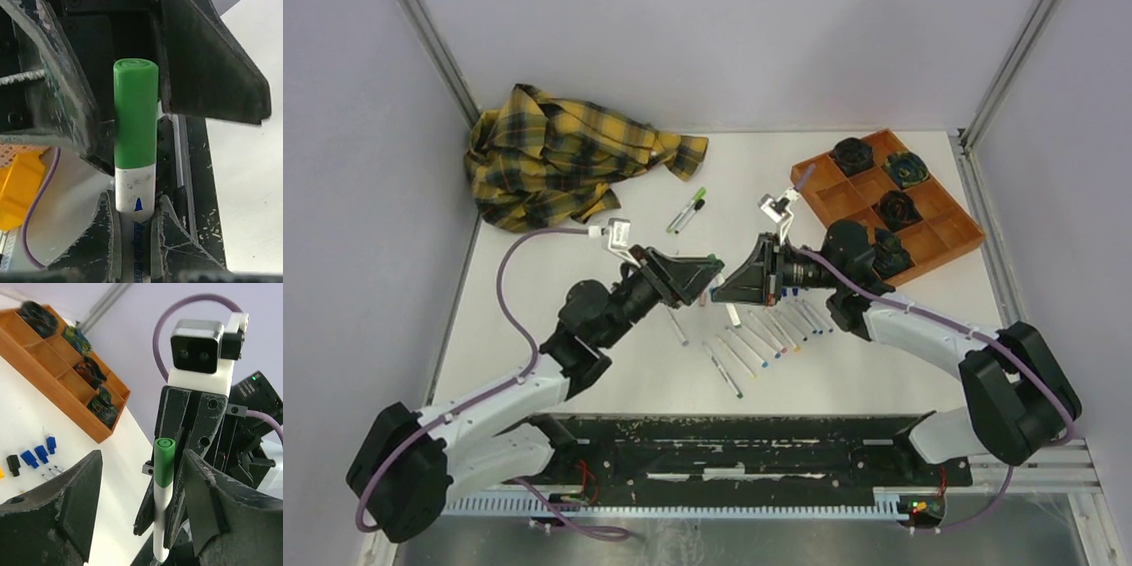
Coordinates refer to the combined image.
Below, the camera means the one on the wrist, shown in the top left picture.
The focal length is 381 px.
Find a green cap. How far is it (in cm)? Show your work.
Position in the image: (135, 110)
Edges: (136, 59), (136, 167)
Size in the image = 167 - 59 = 108 px
True size: about 3.1 cm
Depth = focal length * true size / size in the image = 381 * 3.1 / 108 = 10.9 cm
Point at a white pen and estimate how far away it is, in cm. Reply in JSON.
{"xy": [133, 203], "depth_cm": 11.7}
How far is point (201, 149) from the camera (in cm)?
53.0
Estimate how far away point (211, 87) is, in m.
0.144
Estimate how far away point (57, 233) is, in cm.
69.7
